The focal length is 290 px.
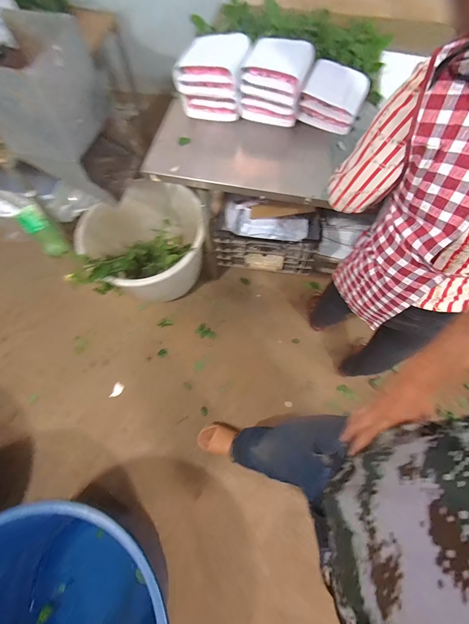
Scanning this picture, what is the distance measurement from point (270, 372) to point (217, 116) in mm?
1037

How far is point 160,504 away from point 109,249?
1.124m

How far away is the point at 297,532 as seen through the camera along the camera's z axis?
1.137 m

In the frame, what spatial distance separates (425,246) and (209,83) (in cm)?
78.6

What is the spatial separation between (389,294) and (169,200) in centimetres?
110.3

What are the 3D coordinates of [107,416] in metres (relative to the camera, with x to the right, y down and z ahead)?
(-0.558, 0.461, 1.293)

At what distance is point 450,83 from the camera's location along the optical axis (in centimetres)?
38.7

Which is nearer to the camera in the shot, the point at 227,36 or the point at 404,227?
the point at 404,227

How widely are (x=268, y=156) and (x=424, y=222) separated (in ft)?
2.138

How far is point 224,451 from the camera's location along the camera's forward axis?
1.142 meters

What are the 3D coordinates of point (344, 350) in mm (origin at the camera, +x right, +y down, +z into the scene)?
(525, 183, 1409)

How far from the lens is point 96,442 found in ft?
4.058

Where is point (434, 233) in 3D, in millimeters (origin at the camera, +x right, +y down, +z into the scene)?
(338, -133, 500)

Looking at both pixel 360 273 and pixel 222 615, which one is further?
pixel 222 615

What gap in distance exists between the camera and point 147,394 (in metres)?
1.346

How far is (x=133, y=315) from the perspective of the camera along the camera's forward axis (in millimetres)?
1472

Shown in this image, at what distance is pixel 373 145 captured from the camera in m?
0.502

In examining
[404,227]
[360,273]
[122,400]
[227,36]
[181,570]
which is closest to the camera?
[404,227]

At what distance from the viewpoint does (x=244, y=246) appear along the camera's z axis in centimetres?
109.2

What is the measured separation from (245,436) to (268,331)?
0.564 m

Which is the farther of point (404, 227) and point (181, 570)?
point (181, 570)

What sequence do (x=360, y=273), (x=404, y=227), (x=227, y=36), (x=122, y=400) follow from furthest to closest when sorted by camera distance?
(x=122, y=400), (x=227, y=36), (x=360, y=273), (x=404, y=227)

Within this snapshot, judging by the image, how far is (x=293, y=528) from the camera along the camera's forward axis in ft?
3.752
